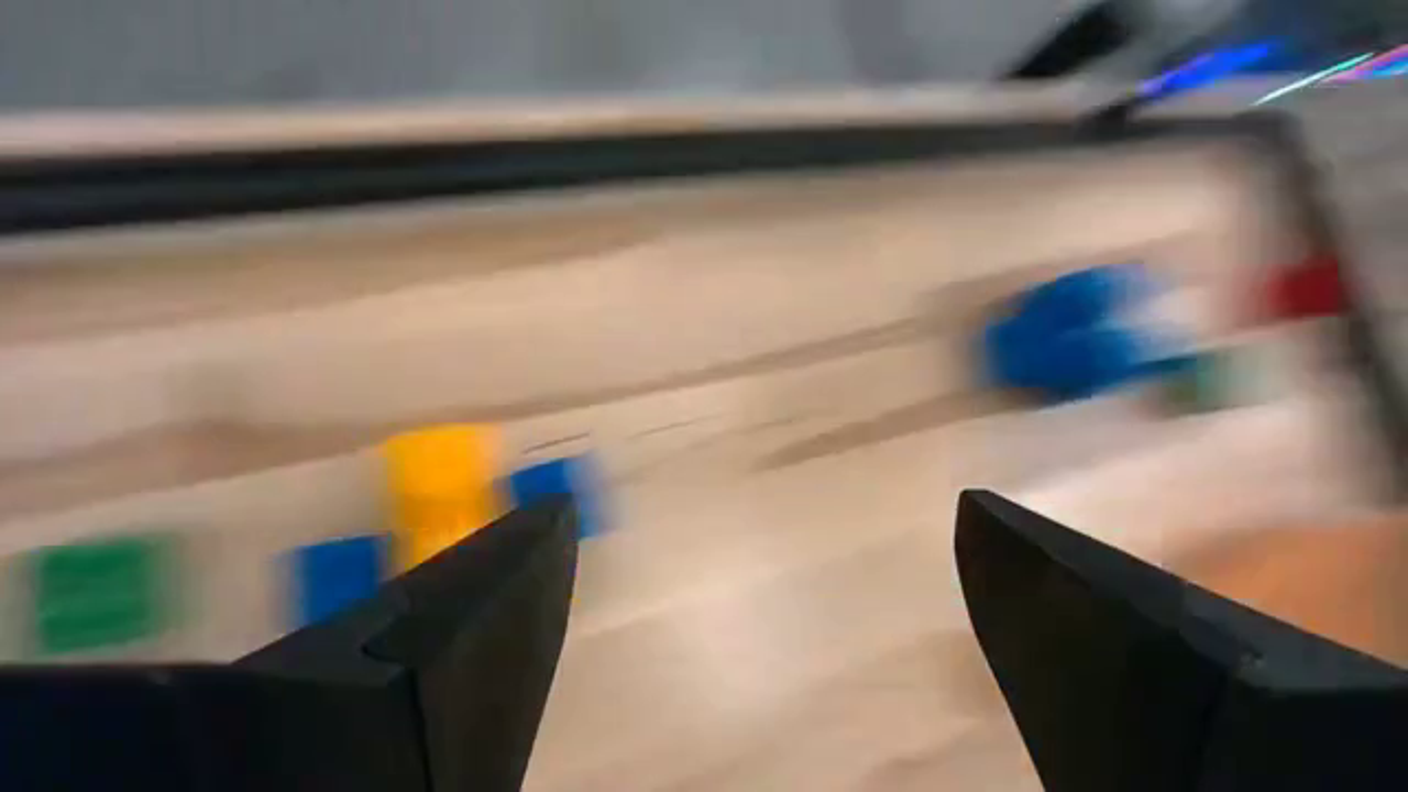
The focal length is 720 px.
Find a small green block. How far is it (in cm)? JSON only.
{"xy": [100, 579], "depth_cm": 21.7}
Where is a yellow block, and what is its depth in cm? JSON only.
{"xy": [443, 458], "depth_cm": 22.6}
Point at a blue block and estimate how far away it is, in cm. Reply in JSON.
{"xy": [339, 564], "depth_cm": 23.6}
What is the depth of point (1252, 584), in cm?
41.0
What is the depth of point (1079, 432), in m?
0.390
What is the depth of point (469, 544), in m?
0.084
